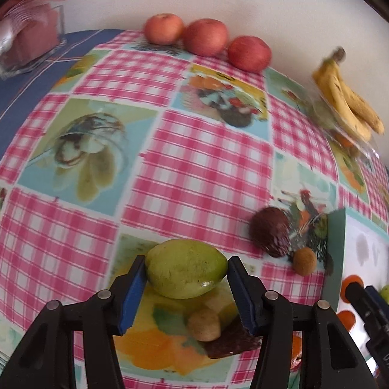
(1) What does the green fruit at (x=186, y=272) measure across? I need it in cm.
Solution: About 4.8 cm across.
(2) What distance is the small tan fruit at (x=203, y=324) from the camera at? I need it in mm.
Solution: It's roughly 104 mm from the lens.
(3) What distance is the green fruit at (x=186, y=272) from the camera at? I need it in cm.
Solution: Around 9.4 cm.
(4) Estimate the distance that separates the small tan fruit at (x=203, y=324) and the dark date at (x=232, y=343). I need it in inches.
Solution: Somewhere around 1.1 in.
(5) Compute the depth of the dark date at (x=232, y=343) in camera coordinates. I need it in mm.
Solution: 100 mm, roughly.
